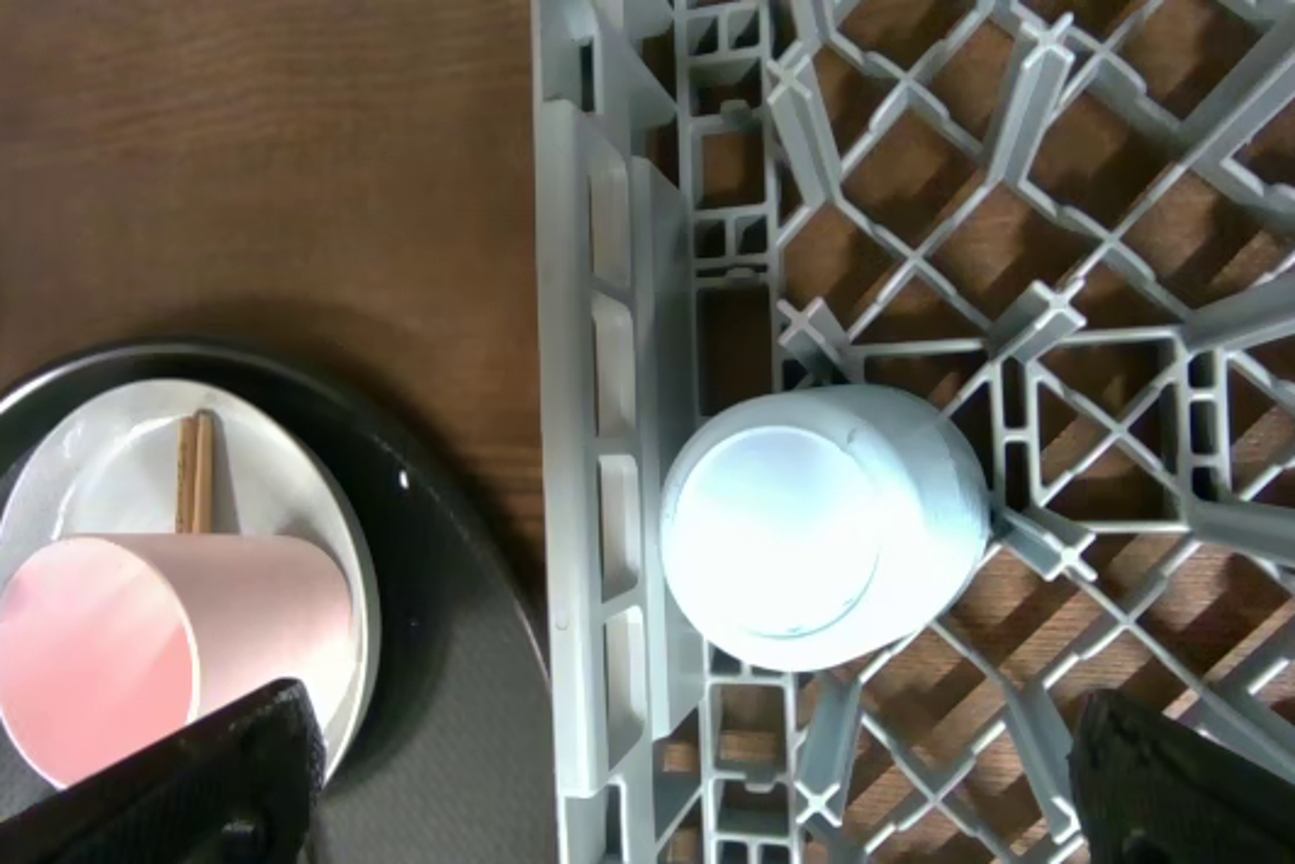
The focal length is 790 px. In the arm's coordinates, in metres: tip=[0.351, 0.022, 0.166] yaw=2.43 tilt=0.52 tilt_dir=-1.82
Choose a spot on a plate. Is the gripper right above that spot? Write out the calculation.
Plate: pixel (101, 473)
Going straight down, the gripper lands at: (773, 619)
Gap right in the image ≈ -0.305 m
Gap up in the image ≈ 0.025 m
Image right, in the arm's axes = (cos(yaw), sin(yaw)) = (cos(2.43), sin(2.43)) = (-0.757, 0.653)
Image up, in the arm's axes = (-sin(yaw), cos(yaw)) = (-0.653, -0.757)
Move = gap right × image right + gap up × image up = -0.305 × (-0.757, 0.653) + 0.025 × (-0.653, -0.757) = (0.215, -0.218) m
Goal = tip + move = (0.351, 0.022) + (0.215, -0.218) = (0.566, -0.196) m
Length of the move = √(0.215² + (-0.218)²) = 0.306 m
Lined up (within 0.02 m)? 0.306 ≥ 0.02, so no
